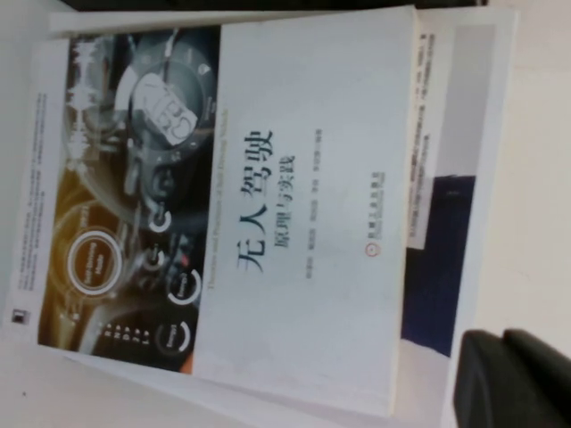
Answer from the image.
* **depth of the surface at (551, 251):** 28.0 centimetres.
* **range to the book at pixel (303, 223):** 28.2 centimetres.
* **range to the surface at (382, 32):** 27.7 centimetres.
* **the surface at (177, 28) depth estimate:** 31.8 centimetres.
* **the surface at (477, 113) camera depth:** 25.6 centimetres.
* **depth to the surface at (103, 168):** 32.8 centimetres.
